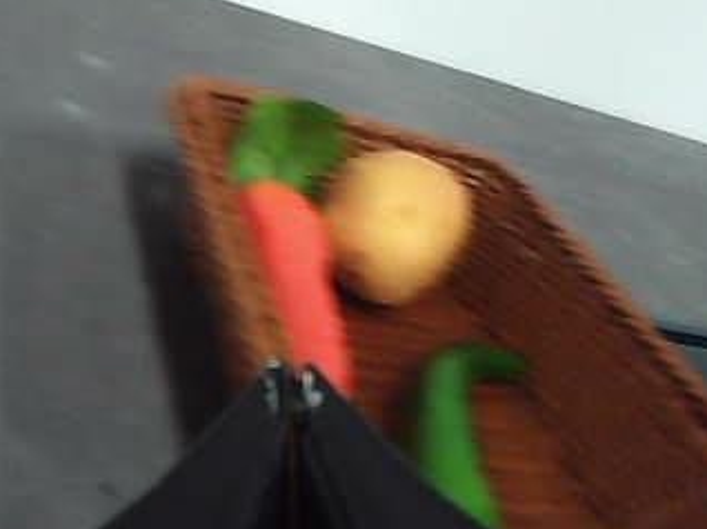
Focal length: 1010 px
Question: What distance separates the spot at column 439, row 518 from the camera, in inches?
Answer: 3.6in

Question: Need depth of the green pepper at column 452, row 427 from the camera. Use inches.
Answer: 13.3in

Question: distance camera the brown wicker basket at column 676, row 503
Use inches.
Answer: 14.7in

Question: For this image, determine the depth of the spot at column 87, row 343. Use inches.
Answer: 14.1in

Question: how far apart the brown wicker basket at column 676, row 503 and the green pepper at column 452, row 427
Use inches.
Answer: 3.7in

Question: Out of the spot at column 87, row 354 and the spot at column 585, row 267, which is closer in?
Answer: the spot at column 87, row 354

